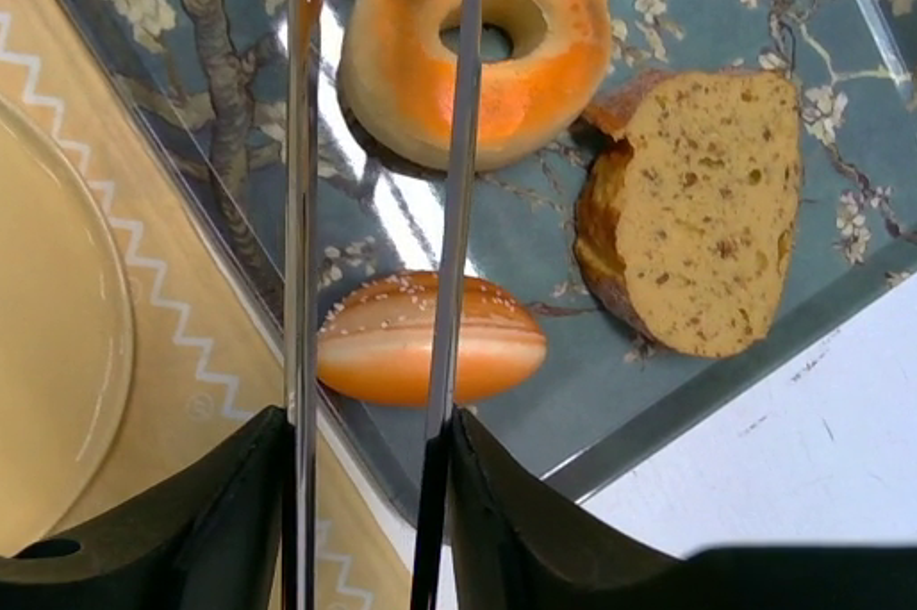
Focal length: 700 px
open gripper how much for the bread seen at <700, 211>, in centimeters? The real width of the bread seen at <700, 211> is roughly 8.7 centimeters.
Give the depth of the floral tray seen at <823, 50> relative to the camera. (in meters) In this image, the depth of the floral tray seen at <823, 50> is roughly 0.300 meters.
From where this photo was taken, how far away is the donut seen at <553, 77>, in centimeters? The distance from the camera to the donut seen at <553, 77> is 24.1 centimeters.
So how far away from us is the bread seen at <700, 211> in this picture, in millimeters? From the lens, the bread seen at <700, 211> is about 271 millimeters away.
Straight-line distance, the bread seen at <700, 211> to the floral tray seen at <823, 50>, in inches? The vector from the bread seen at <700, 211> to the floral tray seen at <823, 50> has a length of 4.1 inches.
